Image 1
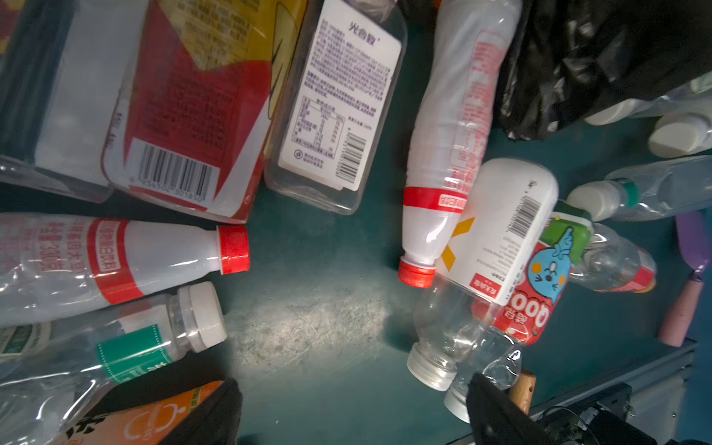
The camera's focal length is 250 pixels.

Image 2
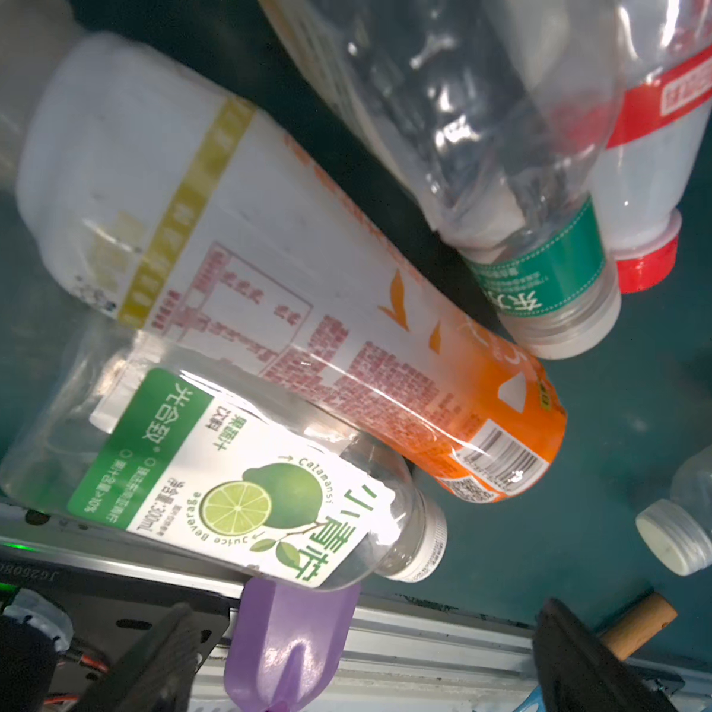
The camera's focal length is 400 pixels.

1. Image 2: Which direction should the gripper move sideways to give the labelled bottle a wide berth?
right
